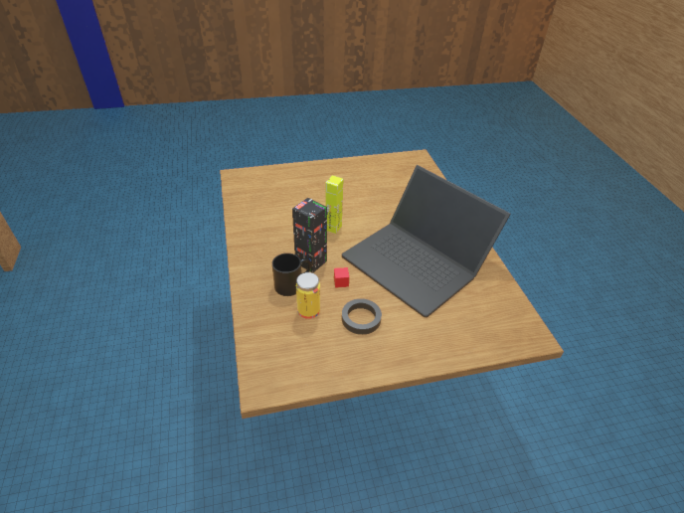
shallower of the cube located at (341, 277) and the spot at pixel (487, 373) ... The cube located at (341, 277).
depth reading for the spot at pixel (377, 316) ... 1.27 m.
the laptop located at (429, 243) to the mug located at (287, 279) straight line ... 0.48 m.
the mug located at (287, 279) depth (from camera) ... 1.31 m.
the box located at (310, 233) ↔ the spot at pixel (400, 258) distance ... 0.31 m.
